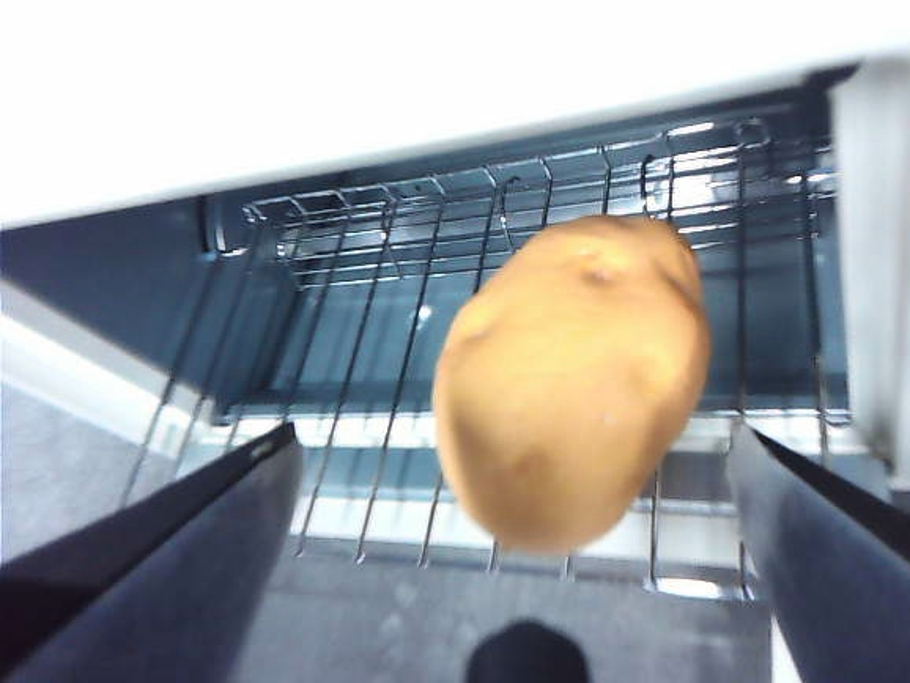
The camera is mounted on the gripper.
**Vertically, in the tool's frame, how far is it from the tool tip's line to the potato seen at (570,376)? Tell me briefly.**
Around 3 millimeters up, I think.

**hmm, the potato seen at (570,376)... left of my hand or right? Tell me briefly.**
Confirmed: right.

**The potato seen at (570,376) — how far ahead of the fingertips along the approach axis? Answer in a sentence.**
It's 20 millimeters.

